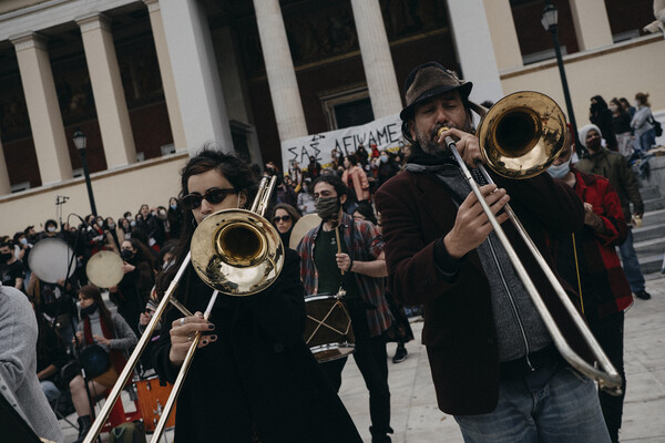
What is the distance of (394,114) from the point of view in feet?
68.1

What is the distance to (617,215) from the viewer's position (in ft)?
12.0

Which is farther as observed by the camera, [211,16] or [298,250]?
[211,16]

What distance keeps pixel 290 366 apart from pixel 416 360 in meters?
4.82

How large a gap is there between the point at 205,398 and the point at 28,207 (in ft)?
84.9

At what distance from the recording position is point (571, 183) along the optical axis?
12.7ft

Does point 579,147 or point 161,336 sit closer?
point 161,336

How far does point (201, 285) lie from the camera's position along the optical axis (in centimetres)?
246

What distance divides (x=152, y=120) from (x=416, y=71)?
29.8 metres

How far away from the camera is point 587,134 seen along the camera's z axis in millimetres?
5910

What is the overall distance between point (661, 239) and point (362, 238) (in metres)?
6.80

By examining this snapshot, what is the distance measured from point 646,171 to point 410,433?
894 cm

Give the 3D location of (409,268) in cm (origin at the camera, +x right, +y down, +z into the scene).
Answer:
(25, 15, 194)

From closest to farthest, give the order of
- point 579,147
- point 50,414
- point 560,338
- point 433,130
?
point 560,338 < point 433,130 < point 50,414 < point 579,147

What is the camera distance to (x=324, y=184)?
16.1 feet

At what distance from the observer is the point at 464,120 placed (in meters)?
2.18

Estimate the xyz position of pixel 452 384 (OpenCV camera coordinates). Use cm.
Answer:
(40, 55, 200)

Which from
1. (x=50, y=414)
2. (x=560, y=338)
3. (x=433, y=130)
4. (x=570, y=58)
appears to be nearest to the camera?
(x=560, y=338)

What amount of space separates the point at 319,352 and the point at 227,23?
27.3 m

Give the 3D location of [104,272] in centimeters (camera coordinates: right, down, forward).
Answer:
(-295, 67, 771)

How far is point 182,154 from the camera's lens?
23.9m

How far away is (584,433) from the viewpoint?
1963 millimetres

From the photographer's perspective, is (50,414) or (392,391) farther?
(392,391)
